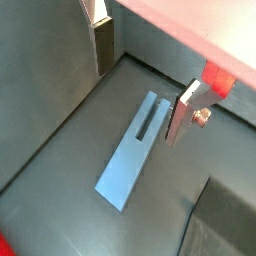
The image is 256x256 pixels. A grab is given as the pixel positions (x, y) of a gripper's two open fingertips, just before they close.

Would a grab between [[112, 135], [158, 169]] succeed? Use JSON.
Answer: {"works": true}

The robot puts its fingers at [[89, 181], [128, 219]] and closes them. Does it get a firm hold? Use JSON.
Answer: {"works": false, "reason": "off_balance"}

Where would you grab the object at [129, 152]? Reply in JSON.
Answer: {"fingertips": [[119, 133], [156, 158]]}

